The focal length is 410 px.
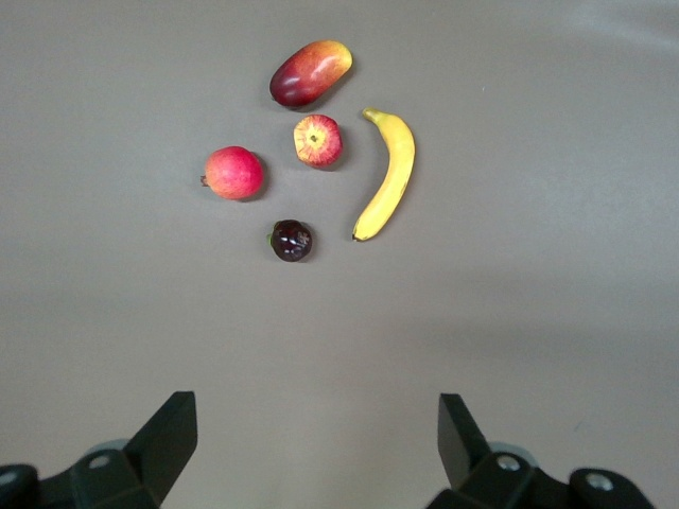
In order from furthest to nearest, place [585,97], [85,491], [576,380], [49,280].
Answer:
[49,280] → [576,380] → [585,97] → [85,491]

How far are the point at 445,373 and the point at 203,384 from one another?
0.387 m

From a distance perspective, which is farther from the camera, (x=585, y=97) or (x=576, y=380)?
(x=576, y=380)

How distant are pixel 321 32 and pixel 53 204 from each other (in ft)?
1.634

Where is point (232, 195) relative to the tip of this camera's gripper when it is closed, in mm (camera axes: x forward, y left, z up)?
(416, 145, 152)

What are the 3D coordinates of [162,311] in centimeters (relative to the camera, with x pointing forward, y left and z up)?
(65.7, 28.9, -8.4)

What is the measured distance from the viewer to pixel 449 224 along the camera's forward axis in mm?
611

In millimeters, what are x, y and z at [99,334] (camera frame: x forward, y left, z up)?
(669, 399, -124)

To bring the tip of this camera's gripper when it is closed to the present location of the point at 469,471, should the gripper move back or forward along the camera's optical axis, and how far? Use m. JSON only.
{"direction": "back", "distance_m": 0.050}

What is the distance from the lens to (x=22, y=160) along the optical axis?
2.120 ft

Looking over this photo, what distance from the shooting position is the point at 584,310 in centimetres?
60.9

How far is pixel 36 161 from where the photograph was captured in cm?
64.5

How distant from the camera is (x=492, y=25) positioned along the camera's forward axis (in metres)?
0.579

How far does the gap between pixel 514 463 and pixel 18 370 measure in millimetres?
837

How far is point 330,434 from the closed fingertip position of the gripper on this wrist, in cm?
54.0

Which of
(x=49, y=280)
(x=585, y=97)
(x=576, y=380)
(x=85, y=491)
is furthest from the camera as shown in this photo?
(x=49, y=280)

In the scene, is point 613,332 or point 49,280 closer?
point 613,332

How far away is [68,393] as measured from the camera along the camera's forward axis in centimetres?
68.3

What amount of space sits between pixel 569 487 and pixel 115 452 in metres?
0.117

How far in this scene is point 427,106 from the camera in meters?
0.596

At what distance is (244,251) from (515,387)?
46.6 centimetres

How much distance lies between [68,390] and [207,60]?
58.2 cm

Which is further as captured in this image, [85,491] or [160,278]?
[160,278]

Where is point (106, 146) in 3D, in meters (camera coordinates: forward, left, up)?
(0.635, 0.368, 0.175)

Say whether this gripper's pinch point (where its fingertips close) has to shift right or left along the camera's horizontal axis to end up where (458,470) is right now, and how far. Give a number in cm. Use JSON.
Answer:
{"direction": "right", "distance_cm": 4.6}

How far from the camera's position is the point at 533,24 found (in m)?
0.575

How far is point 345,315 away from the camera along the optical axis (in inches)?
25.06
